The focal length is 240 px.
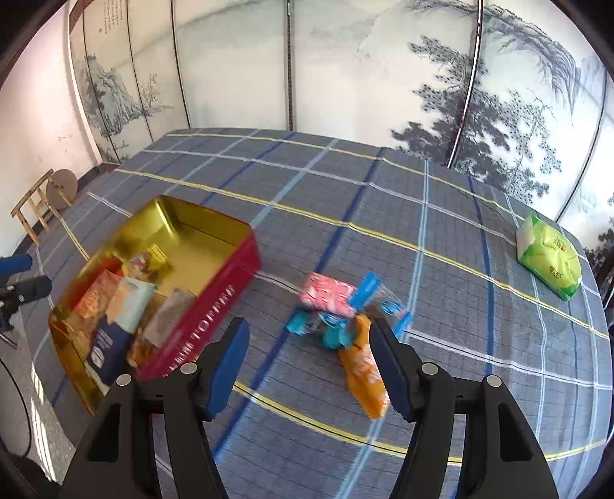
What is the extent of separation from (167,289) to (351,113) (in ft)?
2.029

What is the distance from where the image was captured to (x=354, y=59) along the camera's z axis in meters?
0.433

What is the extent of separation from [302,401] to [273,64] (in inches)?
30.98

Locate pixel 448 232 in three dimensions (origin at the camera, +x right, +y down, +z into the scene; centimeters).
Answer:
(19.6, -3.9, 28.8)

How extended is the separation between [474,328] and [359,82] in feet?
1.997

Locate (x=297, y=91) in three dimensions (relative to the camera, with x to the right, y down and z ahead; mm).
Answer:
(-31, -501, 569)

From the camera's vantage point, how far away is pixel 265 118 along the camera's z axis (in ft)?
2.223

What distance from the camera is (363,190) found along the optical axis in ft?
1.123

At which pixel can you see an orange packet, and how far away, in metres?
[365,380], 0.148 metres

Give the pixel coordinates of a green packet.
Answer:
(549, 261)

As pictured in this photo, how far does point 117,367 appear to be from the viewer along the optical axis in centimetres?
14.2

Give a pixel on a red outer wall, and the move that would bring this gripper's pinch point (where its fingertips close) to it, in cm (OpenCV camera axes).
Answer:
(215, 311), offset (-8.3, 0.9, 6.5)

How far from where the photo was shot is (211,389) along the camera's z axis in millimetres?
64

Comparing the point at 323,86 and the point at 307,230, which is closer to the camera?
the point at 307,230

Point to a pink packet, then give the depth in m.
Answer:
(326, 296), 0.198 m

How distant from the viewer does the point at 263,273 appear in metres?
0.245

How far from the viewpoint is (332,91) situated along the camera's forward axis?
1.741 feet

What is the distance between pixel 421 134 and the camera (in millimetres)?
506

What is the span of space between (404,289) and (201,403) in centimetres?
22.0

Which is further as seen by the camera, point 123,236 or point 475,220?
point 475,220

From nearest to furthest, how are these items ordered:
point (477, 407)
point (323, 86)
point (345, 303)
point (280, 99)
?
point (477, 407)
point (345, 303)
point (323, 86)
point (280, 99)

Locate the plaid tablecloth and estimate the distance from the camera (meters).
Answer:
(345,184), 0.354 meters
